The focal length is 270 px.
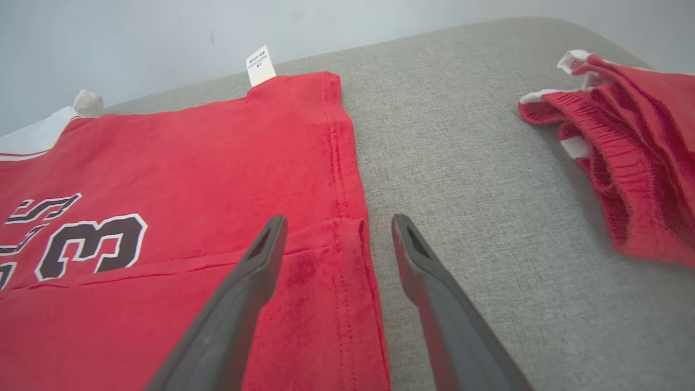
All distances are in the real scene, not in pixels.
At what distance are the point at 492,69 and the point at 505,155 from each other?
4.41 inches

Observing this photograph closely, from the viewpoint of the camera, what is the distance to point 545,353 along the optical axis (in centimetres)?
11.5

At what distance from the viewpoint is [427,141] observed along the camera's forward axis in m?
0.19

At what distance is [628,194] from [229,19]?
511mm

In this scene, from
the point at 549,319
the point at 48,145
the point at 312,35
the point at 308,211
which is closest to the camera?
the point at 549,319

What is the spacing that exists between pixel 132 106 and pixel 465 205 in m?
0.37

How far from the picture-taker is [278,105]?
0.23m

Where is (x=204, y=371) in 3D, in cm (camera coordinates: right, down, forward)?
(-3.1, 3.3, 5.6)

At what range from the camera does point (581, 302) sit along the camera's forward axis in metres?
0.12

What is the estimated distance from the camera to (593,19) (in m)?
0.45

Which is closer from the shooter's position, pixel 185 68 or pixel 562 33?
pixel 562 33

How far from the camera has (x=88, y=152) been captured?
0.24 metres

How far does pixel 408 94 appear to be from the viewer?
22.4 centimetres

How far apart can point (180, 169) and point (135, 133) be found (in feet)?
0.28

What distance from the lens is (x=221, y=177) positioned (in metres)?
0.20

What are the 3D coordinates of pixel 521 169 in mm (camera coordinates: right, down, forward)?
(110, -30, 167)

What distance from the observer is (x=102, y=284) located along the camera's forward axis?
15.7 centimetres

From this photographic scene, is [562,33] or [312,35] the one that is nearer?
[562,33]

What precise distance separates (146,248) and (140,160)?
0.10 m

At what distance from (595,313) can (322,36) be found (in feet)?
1.60

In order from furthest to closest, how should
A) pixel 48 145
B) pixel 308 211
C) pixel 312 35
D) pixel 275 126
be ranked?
1. pixel 312 35
2. pixel 48 145
3. pixel 275 126
4. pixel 308 211

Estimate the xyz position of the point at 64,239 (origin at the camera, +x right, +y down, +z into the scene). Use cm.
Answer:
(-20.3, 1.6, 18.3)

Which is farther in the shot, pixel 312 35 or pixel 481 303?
pixel 312 35
